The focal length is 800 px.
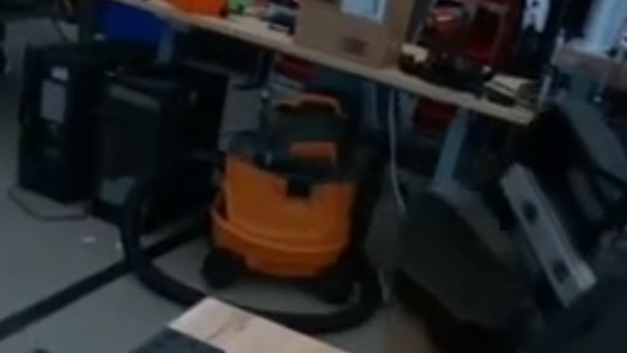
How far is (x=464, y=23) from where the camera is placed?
2.763 m

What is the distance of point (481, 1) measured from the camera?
3.531 m

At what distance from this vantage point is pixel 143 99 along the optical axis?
2.723 metres

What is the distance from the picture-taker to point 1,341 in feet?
6.802

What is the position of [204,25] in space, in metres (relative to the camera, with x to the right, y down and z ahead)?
(-0.368, -0.499, 2.787)

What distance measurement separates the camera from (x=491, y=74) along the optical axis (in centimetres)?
270.3

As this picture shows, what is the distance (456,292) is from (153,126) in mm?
2569

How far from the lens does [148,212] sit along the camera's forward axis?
278.9 cm

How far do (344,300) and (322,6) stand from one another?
94.4 cm

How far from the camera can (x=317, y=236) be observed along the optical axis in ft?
8.270

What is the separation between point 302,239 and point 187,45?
42.16 inches

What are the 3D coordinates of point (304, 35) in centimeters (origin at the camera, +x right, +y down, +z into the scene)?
(-2.6, -44.4, 264.5)

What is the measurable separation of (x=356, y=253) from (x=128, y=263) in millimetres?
768

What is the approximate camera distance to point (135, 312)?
234.7 cm

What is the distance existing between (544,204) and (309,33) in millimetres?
2453

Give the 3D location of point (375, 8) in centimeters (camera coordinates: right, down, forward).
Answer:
(19.6, -51.2, 256.0)

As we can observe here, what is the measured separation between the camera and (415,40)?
9.050 feet
